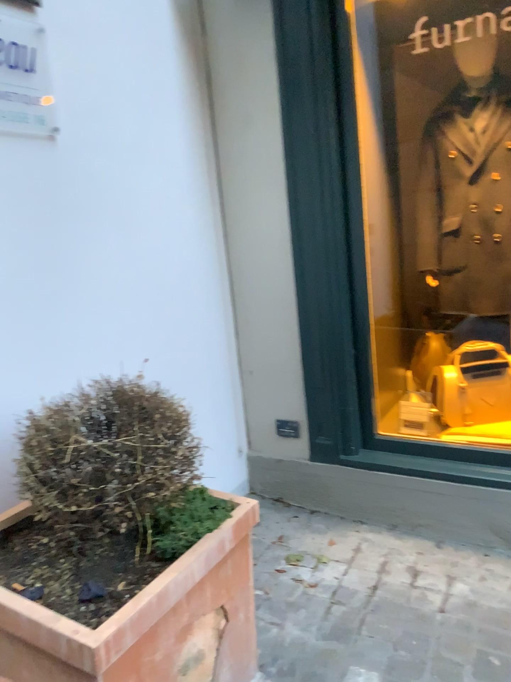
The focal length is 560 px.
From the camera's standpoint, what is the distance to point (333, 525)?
2.29 metres

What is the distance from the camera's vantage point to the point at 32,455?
1163 millimetres

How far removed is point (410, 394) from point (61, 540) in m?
1.85

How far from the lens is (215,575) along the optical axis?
1303 millimetres

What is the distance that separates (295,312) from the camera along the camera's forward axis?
2.33 metres

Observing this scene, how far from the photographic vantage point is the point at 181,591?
3.67ft

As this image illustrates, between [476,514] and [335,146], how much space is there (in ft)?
4.83

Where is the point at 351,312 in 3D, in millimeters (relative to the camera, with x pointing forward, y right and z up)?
(2246, 387, 87)

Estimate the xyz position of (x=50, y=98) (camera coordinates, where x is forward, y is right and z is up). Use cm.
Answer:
(163, -59, 68)

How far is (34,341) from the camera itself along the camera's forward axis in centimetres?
162

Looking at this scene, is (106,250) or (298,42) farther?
(298,42)

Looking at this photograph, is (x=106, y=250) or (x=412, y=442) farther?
(x=412, y=442)

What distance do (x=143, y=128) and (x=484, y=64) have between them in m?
2.14

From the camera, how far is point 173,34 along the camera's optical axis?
2148 mm

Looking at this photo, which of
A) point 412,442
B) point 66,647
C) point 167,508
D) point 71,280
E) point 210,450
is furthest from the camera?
point 210,450

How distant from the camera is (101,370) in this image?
1.83 m

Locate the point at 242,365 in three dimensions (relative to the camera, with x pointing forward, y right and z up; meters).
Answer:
(2.49, -0.05, -0.14)

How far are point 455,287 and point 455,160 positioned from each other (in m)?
0.55

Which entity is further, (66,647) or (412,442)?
(412,442)

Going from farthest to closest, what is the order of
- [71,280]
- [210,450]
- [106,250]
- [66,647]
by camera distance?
1. [210,450]
2. [106,250]
3. [71,280]
4. [66,647]

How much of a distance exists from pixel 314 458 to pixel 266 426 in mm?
253

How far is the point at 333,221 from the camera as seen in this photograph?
2.21 m

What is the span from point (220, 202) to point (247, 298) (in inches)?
16.5
